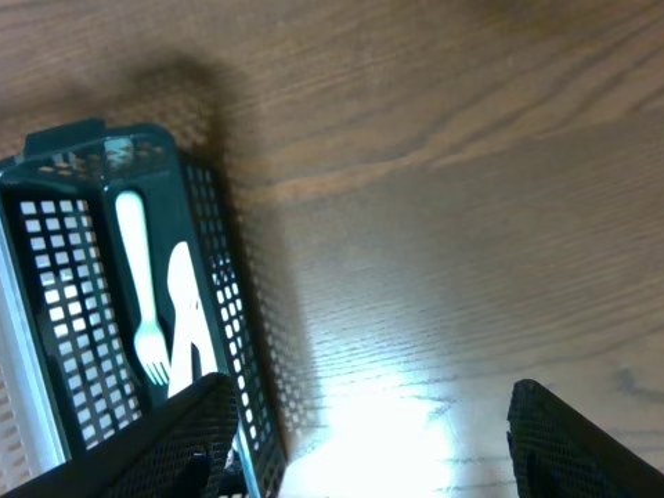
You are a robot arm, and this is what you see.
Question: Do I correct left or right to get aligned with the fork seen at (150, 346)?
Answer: left

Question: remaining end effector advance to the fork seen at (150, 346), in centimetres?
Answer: roughly 21.7 centimetres

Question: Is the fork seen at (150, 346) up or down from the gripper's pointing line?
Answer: down

